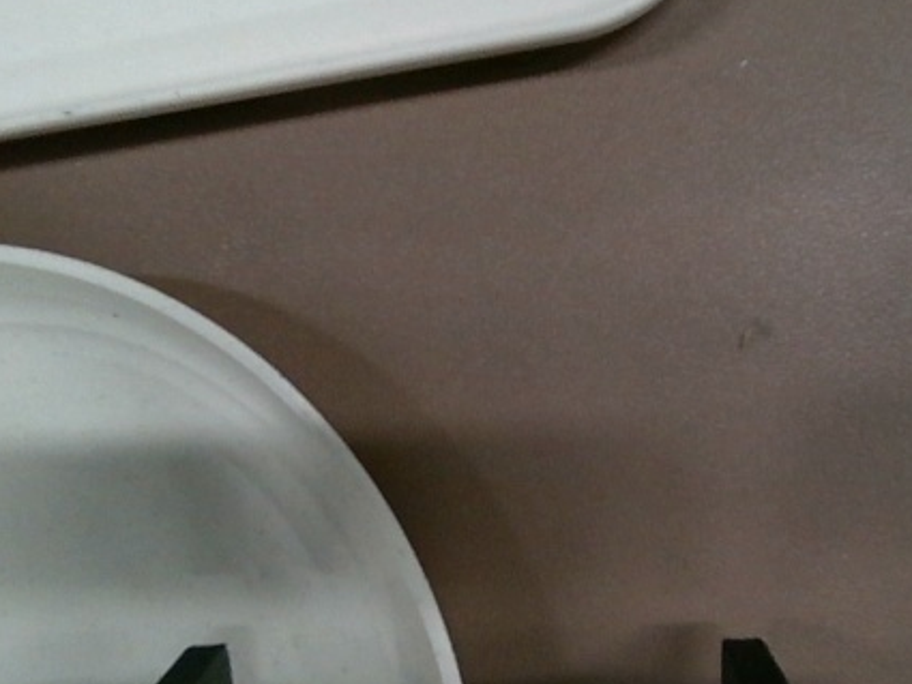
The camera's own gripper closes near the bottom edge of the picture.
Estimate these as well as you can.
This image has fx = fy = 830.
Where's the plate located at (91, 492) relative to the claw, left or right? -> left
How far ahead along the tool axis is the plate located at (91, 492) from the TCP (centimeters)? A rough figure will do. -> 1 centimeter
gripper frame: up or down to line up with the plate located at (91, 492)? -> up
